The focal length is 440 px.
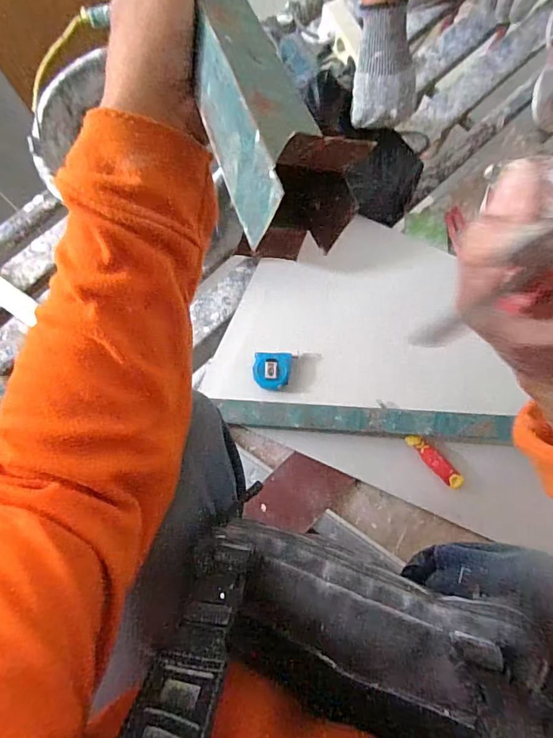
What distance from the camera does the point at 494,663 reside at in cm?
24.2

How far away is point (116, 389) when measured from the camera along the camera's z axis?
26.1cm

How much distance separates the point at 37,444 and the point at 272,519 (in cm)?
49.5

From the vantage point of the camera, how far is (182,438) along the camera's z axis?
0.319 meters

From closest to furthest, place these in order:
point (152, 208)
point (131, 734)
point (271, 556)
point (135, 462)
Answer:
point (131, 734)
point (152, 208)
point (135, 462)
point (271, 556)

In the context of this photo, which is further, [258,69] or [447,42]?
[447,42]

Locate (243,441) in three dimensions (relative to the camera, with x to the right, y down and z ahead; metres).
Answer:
(-0.056, 0.120, 0.734)

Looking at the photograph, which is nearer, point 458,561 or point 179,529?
point 179,529

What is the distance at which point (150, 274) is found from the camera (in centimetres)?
25.2

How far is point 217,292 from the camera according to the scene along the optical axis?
31.15 inches

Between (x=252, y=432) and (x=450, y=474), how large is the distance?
12.66 inches

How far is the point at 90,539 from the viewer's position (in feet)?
0.830

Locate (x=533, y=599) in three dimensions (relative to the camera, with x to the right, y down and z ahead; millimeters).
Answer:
(208, 187, 358)

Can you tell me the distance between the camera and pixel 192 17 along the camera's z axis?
22.7 cm

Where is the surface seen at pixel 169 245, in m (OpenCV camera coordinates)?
(-0.061, -0.071, 0.255)

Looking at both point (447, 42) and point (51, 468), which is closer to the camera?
point (51, 468)

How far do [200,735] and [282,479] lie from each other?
0.509 meters

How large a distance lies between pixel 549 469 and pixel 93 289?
0.283m

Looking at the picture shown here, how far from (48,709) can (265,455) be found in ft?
1.850

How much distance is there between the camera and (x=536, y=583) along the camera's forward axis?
0.361m

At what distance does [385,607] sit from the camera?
27.6 cm

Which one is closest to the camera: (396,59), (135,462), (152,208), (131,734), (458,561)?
(131,734)

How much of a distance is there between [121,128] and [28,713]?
0.261 metres
